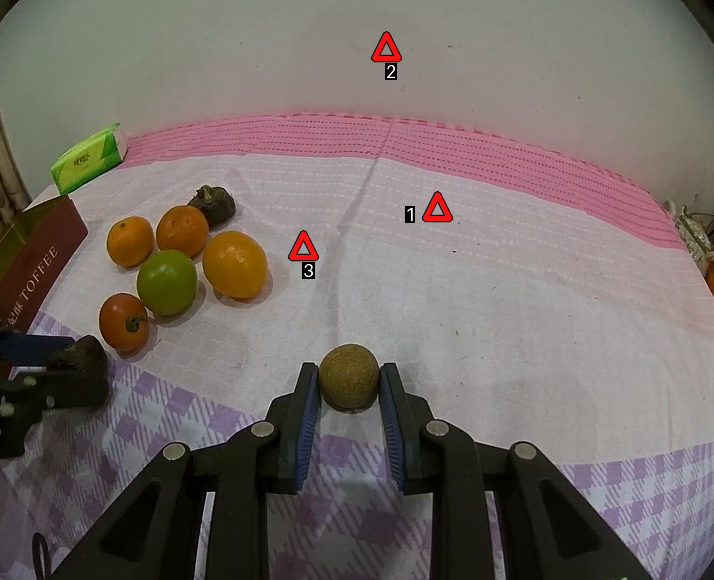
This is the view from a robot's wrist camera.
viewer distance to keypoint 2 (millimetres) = 291
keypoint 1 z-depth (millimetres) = 216
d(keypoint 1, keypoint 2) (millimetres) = 267
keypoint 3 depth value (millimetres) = 183
